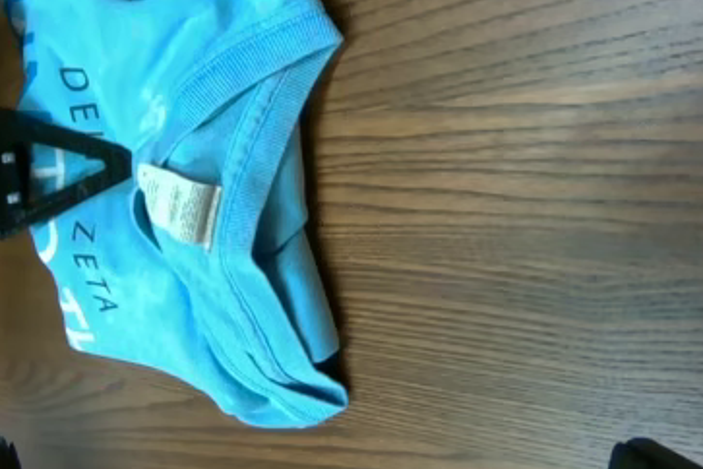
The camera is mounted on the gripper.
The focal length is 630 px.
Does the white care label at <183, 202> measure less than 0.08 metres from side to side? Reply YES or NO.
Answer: YES
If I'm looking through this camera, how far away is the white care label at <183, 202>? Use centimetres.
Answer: 28.2 centimetres, roughly.
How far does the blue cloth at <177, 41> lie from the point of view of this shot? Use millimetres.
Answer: I'd estimate 273 millimetres.
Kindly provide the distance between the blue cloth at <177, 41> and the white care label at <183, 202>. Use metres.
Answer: Estimated: 0.070 metres.
